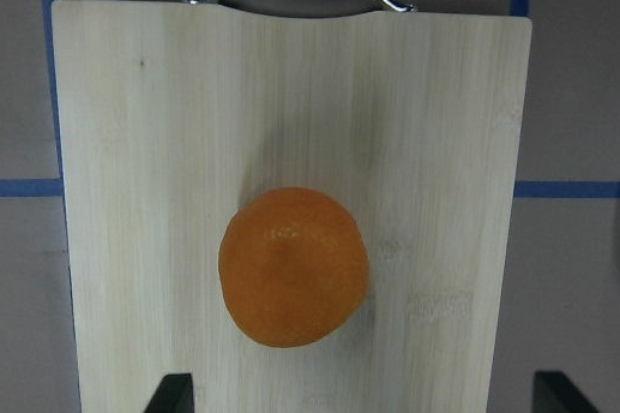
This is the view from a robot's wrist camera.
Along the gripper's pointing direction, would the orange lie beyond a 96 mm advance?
no
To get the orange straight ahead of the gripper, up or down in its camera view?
up
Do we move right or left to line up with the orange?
left
